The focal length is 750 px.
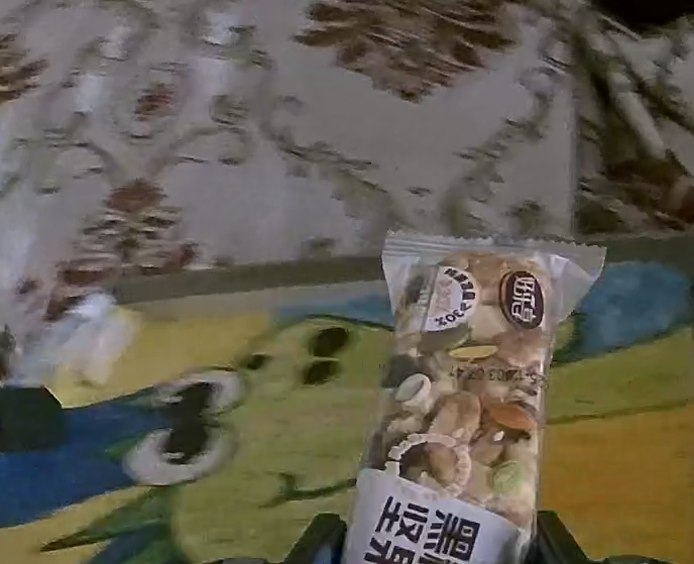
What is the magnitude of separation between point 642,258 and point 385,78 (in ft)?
0.86

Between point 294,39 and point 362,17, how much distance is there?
57 millimetres

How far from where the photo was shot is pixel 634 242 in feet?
1.12

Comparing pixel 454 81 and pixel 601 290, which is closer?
pixel 601 290

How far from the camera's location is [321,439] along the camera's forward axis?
1.071 ft

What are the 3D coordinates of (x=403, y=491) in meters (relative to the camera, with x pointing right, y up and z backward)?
(0.009, -0.036, -0.125)

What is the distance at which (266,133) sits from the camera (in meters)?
0.53

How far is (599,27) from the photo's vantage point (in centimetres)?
57.7

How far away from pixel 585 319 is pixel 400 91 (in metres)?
0.25

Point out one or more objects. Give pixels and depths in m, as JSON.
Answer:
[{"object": "nut bar", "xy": [463, 451], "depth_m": 0.130}]

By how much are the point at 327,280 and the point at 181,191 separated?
0.16 meters

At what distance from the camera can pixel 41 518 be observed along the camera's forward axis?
329mm

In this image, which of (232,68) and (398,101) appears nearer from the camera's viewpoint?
(398,101)

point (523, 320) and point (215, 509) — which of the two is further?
point (215, 509)

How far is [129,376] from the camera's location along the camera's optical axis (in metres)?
0.42

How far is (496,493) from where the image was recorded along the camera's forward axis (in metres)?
0.12

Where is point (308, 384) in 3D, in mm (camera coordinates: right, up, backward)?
(-19, -50, -367)

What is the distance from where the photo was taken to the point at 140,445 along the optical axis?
36.1 centimetres
